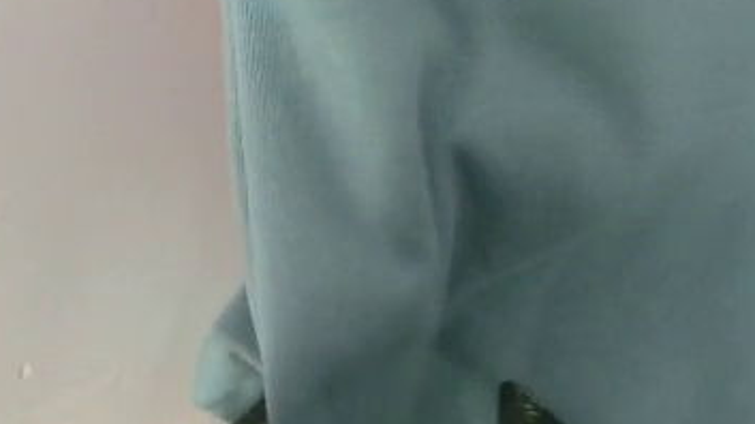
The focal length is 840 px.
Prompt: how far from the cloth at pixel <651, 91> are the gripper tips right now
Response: 0.072 meters

